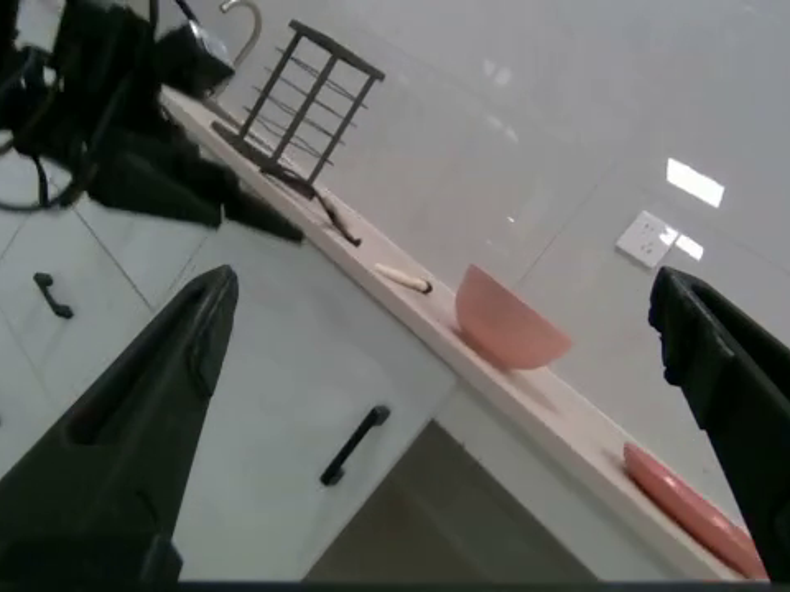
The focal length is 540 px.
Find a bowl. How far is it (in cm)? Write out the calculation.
Pixel: (506, 331)
Edge pixels: (457, 293), (547, 364)
Size in pixels = √((547 − 457)² + (364 − 293)²) = 115 px
True size ≈ 12.0 cm
Depth = focal length × true size ÷ size in pixels = 540 × 12.0 ÷ 115 = 56.3 cm
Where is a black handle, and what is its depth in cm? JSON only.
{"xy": [377, 413], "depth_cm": 52.5}
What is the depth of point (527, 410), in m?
0.46
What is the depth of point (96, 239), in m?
0.82
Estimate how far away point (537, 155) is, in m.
1.13
